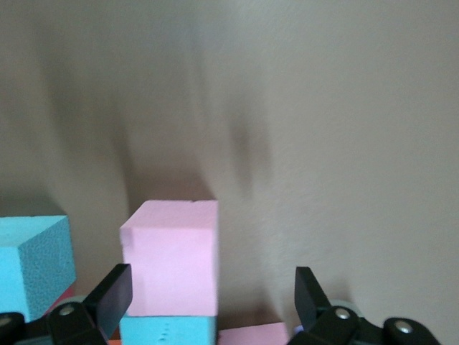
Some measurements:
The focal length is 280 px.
Question: If the picture were rotated 90 degrees clockwise, would the light blue block at pixel <37, 266> appear below or above the pink block at pixel <169, 244>?
Answer: above

Question: If a hook dragged the light blue block at pixel <37, 266> horizontally until it lined up with the picture's centre, would it move left or right?
Answer: right

